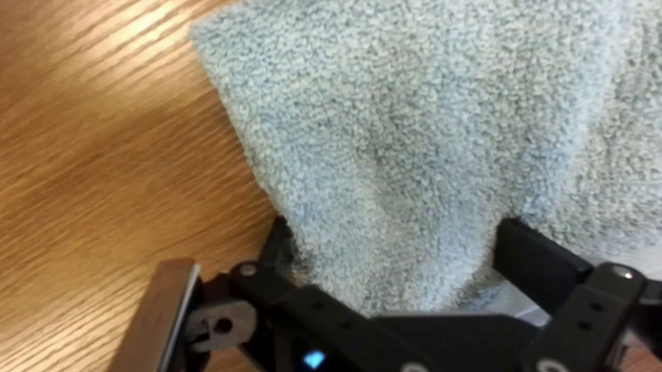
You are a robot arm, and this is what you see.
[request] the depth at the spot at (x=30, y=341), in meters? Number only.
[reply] 0.170
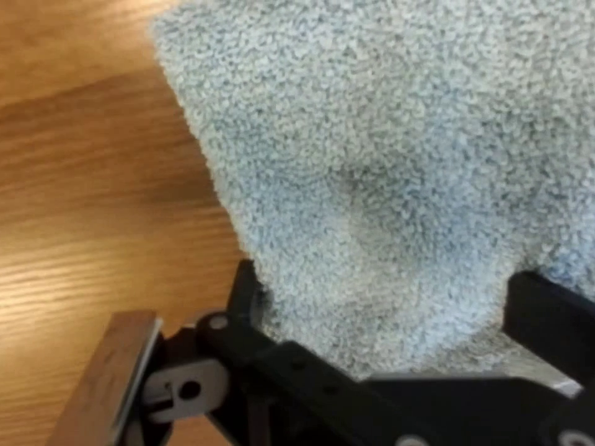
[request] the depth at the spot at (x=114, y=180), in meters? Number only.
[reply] 0.158
